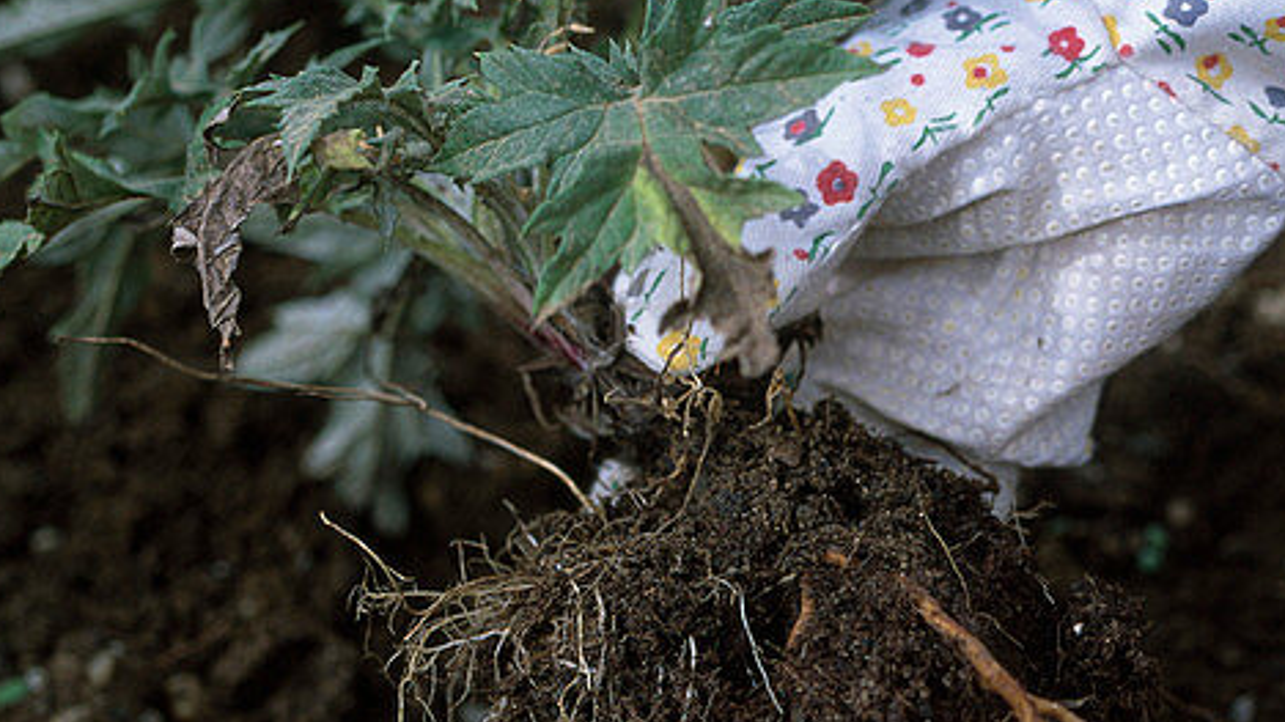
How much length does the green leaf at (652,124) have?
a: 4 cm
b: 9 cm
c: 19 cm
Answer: b: 9 cm
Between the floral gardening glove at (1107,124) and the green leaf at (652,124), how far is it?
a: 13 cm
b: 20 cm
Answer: a: 13 cm
